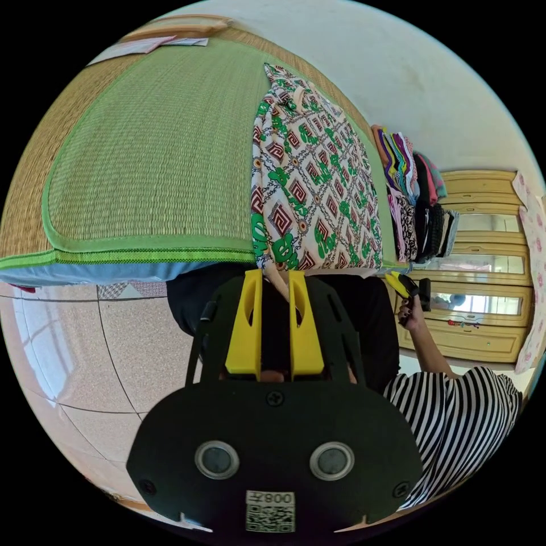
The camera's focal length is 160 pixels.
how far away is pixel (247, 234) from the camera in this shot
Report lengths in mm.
Its depth is about 257 millimetres.
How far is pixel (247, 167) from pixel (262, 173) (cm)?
Straight line: 3.2 centimetres.
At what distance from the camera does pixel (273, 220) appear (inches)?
Approximately 11.1 inches.
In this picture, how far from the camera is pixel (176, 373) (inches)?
30.5 inches.
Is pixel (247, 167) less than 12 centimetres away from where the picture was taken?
no
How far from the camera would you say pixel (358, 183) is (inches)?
That's 21.4 inches.
